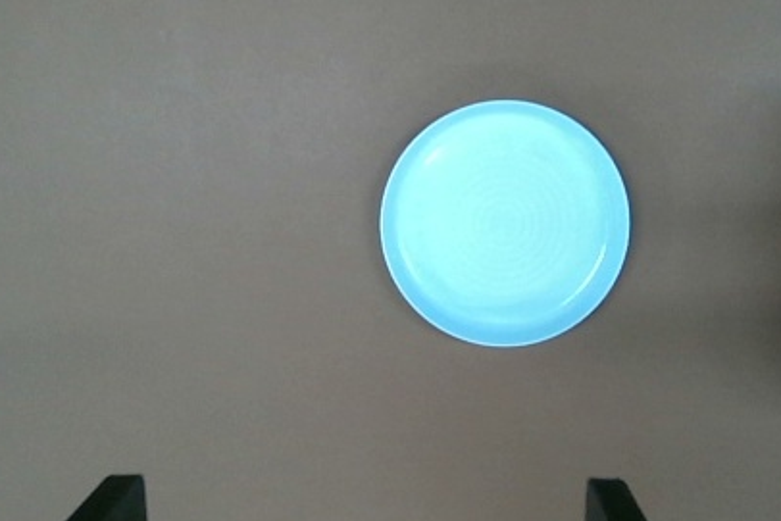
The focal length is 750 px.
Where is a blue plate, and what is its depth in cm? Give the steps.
Pixel: (506, 200)
Opposite edges: (381, 223), (629, 223)
Apparent span = 629 - 381 = 248 px
Actual span ≈ 18.5 cm
Distance = focal length * actual span / apparent span = 750 * 18.5 / 248 = 55.9 cm
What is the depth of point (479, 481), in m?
0.604
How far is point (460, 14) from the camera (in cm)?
56.2
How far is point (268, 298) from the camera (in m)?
0.605
